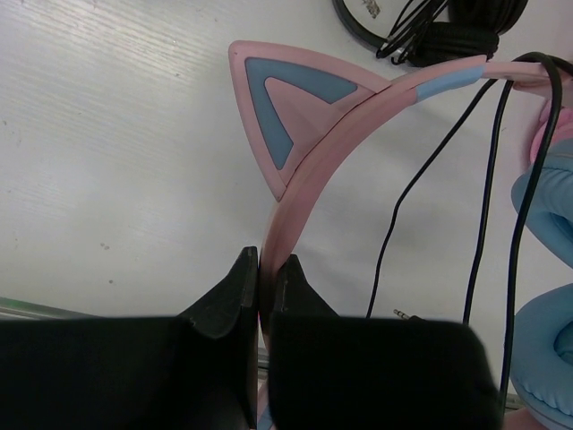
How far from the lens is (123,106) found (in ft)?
0.992

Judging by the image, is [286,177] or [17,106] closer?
[286,177]

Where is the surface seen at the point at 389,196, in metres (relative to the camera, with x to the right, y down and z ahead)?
(0.113, -0.024, 0.385)

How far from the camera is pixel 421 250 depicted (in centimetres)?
42.0

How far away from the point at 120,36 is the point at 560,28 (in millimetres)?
418

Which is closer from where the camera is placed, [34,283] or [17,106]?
[17,106]

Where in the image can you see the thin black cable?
(486, 188)

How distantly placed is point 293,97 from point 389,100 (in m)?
0.031

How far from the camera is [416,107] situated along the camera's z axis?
0.353 m

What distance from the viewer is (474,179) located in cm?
39.7

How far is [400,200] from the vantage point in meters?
0.387

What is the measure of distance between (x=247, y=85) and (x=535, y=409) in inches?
7.24

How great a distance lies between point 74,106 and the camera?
295 millimetres

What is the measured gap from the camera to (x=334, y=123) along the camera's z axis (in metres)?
0.117

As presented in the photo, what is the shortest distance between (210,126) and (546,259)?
0.462 m

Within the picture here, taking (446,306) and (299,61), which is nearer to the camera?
(299,61)

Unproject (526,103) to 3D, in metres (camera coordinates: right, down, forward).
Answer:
(0.259, -0.124, 0.375)

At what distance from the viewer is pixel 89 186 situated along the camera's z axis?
322 millimetres
